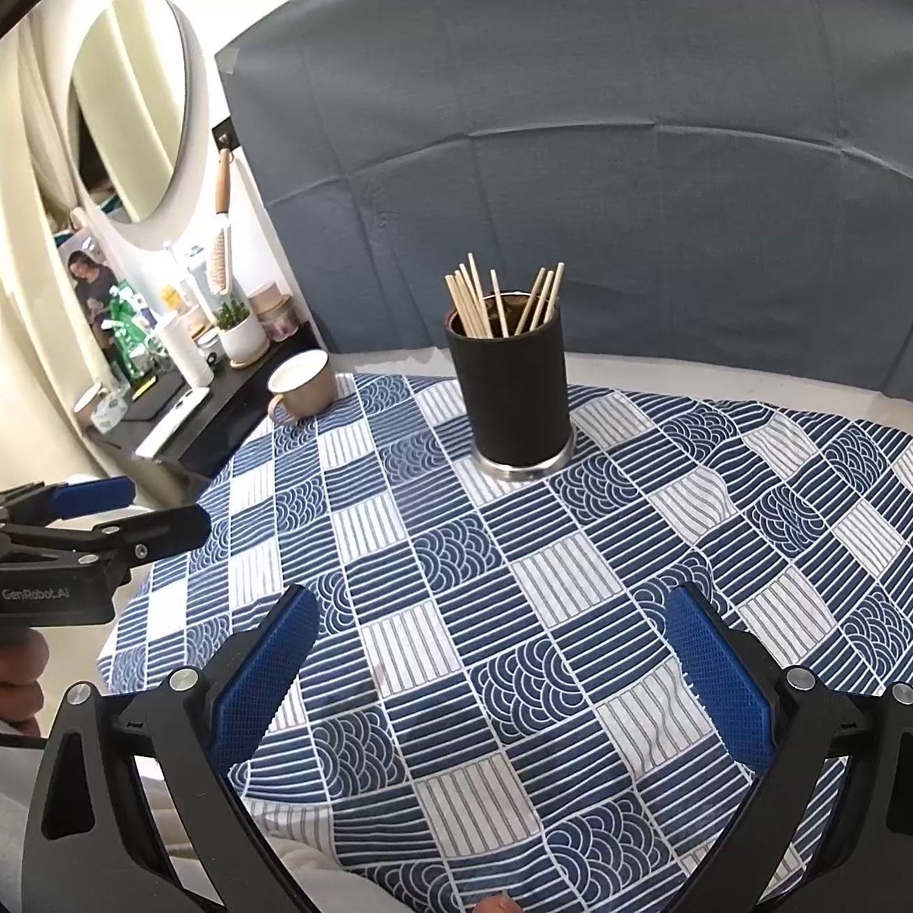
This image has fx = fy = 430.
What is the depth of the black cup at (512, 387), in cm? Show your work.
Physical span ~ 9.7 cm
Endpoints: (462, 393), (565, 382)
Apparent span = sqrt((565 - 462)**2 + (393 - 382)**2) = 104 px
Distance from the camera = focal length * physical span / apparent span = 430 * 9.7 / 104 = 40.1 cm
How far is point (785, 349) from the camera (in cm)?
43.7
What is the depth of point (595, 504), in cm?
40.7
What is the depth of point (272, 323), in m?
0.66
